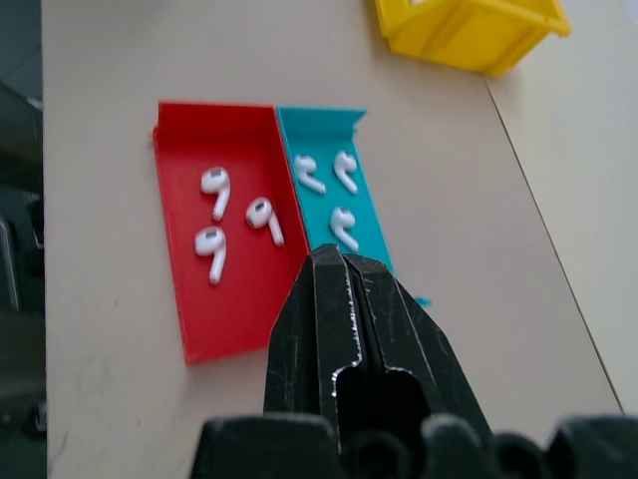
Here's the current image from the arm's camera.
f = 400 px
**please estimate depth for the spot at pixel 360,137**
0.317m.

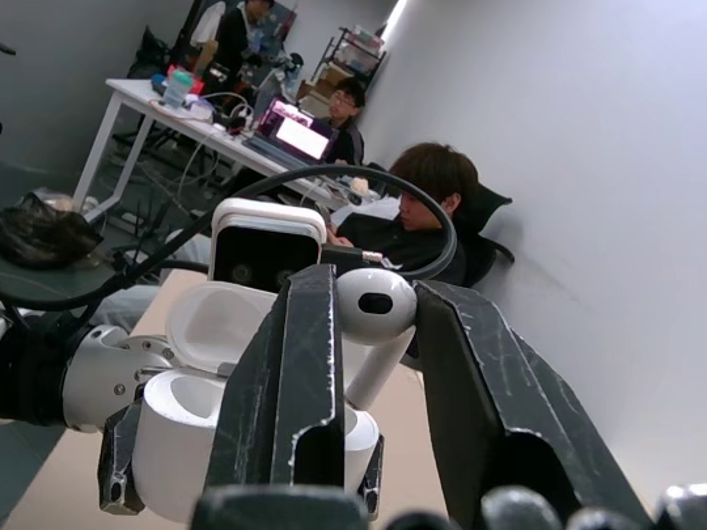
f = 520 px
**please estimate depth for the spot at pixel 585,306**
1.054m.

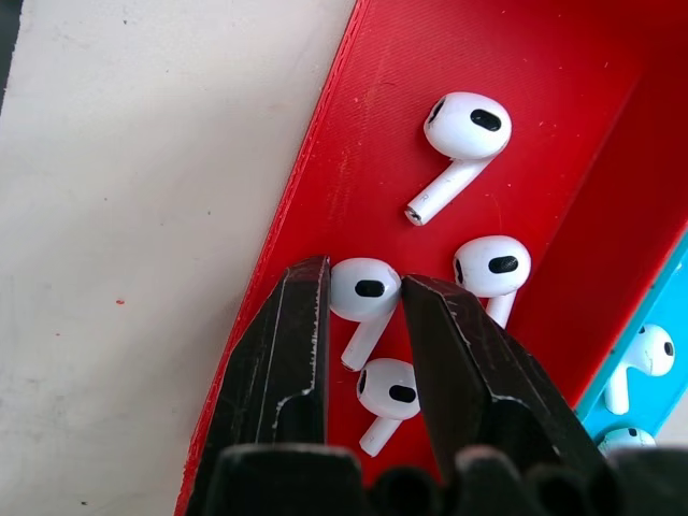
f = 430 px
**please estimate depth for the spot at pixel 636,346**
0.121m.

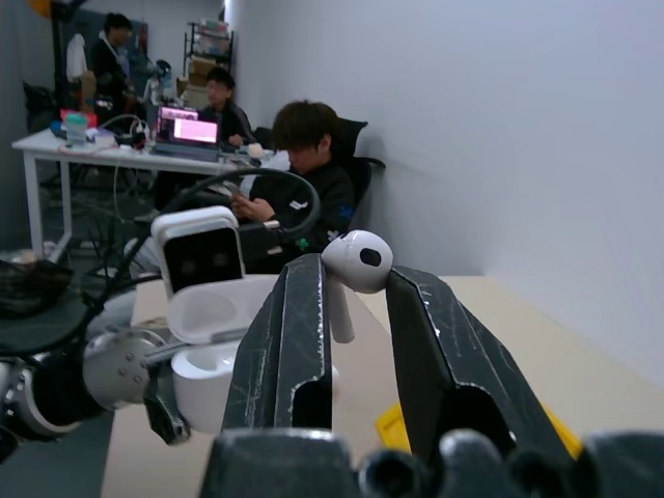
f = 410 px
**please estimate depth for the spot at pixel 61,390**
0.300m.

